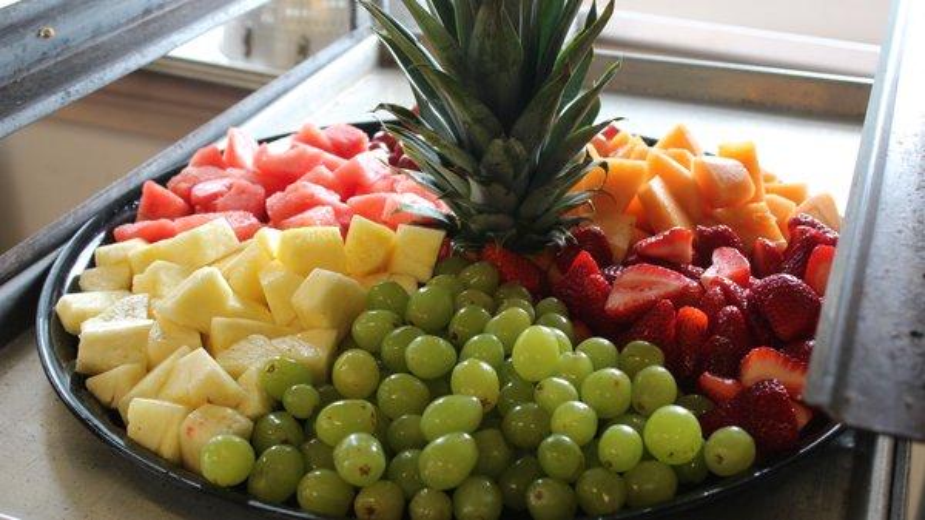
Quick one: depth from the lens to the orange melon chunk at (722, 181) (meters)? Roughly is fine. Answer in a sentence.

The depth of the orange melon chunk at (722, 181) is 0.77 meters.

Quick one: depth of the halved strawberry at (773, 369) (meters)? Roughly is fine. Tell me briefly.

The depth of the halved strawberry at (773, 369) is 0.65 meters.

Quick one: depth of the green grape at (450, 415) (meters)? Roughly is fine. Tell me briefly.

The depth of the green grape at (450, 415) is 0.62 meters.

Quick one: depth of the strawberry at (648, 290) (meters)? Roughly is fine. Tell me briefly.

The depth of the strawberry at (648, 290) is 0.69 meters.

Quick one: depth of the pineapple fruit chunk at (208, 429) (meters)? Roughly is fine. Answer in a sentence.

The depth of the pineapple fruit chunk at (208, 429) is 0.64 meters.

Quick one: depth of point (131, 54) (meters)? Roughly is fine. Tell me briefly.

The depth of point (131, 54) is 0.80 meters.

